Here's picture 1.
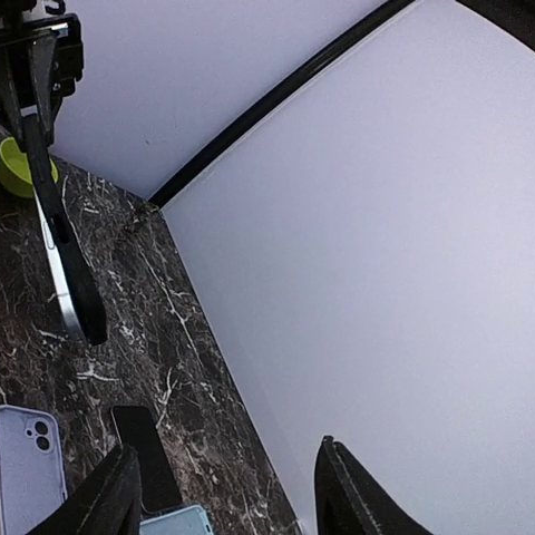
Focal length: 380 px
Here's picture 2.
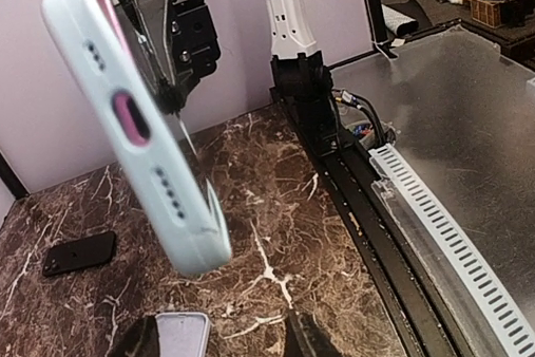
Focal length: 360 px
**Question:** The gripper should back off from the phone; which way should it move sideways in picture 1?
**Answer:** Right

